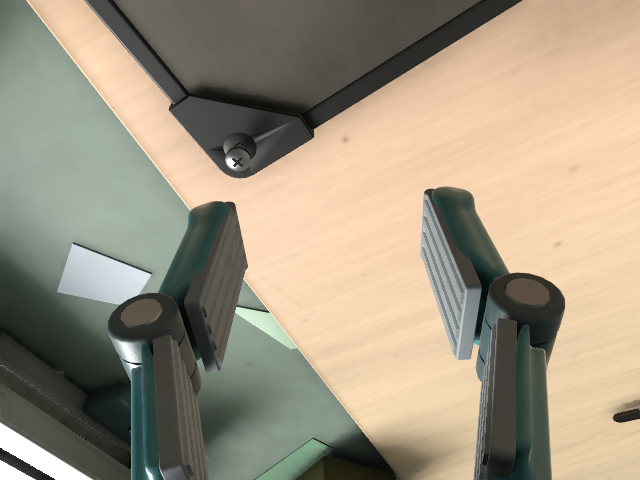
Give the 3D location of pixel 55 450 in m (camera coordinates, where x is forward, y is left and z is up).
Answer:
(0.244, 0.136, -0.108)

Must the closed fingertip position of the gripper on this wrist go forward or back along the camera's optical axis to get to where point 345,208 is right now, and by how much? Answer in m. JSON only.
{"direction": "forward", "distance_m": 0.065}

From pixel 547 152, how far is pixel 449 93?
5.1cm

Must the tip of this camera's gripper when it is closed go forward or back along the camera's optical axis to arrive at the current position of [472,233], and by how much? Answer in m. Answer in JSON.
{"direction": "back", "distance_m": 0.019}

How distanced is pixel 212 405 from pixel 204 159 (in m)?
0.173

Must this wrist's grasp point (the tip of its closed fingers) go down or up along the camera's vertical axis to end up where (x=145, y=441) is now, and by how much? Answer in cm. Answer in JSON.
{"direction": "down", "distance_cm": 3.0}

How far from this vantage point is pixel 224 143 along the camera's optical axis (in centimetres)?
16.5

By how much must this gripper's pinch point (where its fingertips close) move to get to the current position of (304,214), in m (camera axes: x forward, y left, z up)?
(0.065, 0.010, 0.014)

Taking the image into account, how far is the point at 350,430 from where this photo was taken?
31.8 centimetres

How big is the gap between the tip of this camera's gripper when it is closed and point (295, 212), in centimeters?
6.8

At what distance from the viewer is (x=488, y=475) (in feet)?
0.249

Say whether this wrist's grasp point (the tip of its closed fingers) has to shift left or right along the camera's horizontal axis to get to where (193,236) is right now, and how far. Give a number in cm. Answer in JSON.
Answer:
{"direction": "left", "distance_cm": 3.7}

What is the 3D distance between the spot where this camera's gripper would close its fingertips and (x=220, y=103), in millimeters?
64

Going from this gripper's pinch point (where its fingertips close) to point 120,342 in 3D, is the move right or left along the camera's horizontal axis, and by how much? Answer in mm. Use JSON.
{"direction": "left", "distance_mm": 44}

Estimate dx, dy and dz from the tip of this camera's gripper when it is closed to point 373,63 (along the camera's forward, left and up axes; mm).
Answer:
(20, -14, 61)

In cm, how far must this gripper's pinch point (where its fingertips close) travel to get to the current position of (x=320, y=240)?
7.4

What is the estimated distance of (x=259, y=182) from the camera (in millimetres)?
191

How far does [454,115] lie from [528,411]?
0.127 metres

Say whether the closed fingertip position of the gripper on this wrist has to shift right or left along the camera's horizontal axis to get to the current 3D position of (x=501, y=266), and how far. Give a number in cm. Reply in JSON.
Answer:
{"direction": "right", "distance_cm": 3.8}

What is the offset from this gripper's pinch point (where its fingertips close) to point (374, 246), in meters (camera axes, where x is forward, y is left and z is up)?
(0.078, -0.021, 0.001)
